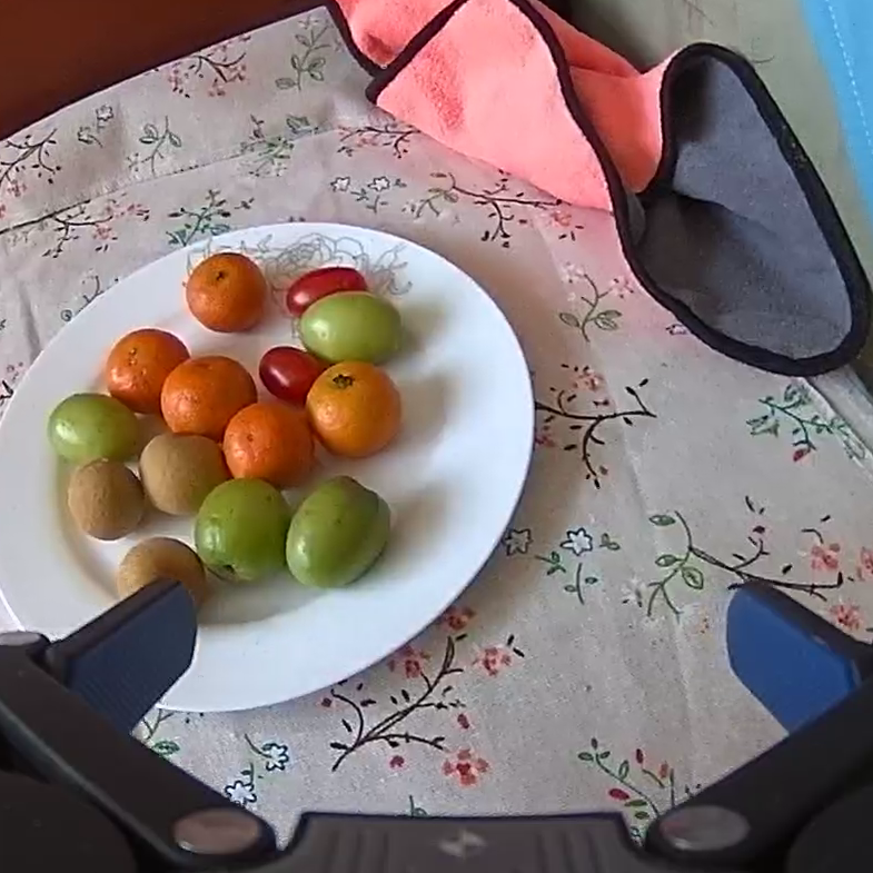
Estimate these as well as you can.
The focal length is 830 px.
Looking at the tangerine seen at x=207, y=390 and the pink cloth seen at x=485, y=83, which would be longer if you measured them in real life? the pink cloth
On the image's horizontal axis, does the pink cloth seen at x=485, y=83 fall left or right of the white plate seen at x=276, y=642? right
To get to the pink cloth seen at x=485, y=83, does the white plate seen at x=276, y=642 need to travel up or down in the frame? up
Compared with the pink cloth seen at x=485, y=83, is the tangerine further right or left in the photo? left
